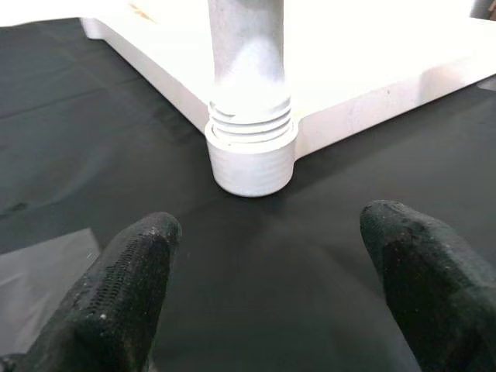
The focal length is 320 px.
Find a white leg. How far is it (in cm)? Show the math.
Position in the image: (250, 129)
Endpoints: (211, 98), (289, 98)
Size in pixels = 289 - 211 = 78 px
Real size ~ 4.4 cm
Distance = focal length * real size / size in pixels = 320 * 4.4 / 78 = 18.1 cm
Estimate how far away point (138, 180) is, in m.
0.226
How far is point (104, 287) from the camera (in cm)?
6.4
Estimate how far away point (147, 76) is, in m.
0.334
